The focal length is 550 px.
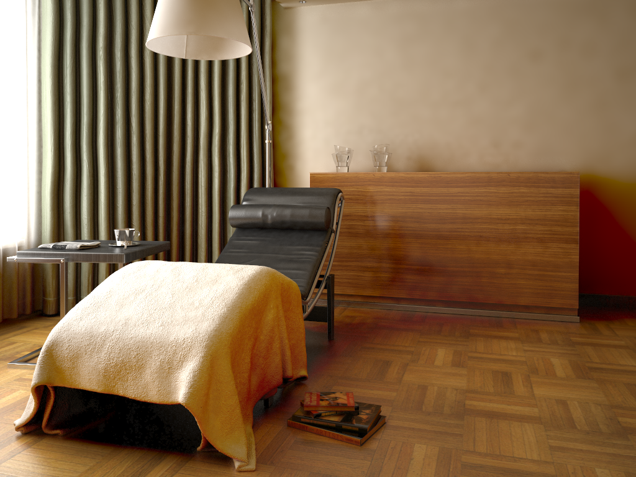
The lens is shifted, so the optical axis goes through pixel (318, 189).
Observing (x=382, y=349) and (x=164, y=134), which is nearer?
(x=382, y=349)

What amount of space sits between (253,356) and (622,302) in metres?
2.78

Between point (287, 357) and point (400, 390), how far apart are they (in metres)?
0.49

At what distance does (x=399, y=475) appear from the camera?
5.12 feet

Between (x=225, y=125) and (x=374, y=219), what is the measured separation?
127cm

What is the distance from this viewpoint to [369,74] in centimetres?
404

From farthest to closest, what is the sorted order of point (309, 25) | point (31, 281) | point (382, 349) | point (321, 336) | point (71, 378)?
1. point (309, 25)
2. point (31, 281)
3. point (321, 336)
4. point (382, 349)
5. point (71, 378)

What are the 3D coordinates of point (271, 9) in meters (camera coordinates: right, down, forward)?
(-0.34, -1.32, 4.02)

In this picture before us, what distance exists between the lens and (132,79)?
11.6 feet

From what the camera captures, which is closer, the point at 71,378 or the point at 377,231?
the point at 71,378

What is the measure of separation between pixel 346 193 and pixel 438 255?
712 millimetres

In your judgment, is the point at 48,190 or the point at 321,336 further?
the point at 48,190

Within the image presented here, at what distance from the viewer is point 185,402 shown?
1538mm

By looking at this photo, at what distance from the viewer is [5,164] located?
10.3ft

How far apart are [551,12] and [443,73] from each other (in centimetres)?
80

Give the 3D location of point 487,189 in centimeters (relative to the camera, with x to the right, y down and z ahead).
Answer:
(105, 0, 339)

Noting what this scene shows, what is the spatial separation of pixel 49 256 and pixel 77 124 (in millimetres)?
1278

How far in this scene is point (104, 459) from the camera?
1.64m

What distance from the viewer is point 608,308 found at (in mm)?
3603

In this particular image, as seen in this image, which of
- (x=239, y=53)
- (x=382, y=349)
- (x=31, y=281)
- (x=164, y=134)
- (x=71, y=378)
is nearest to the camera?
(x=71, y=378)

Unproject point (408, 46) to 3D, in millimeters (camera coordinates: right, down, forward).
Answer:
(656, -1025, 3954)

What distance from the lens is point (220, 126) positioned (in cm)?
385

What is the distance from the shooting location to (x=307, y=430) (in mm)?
1830
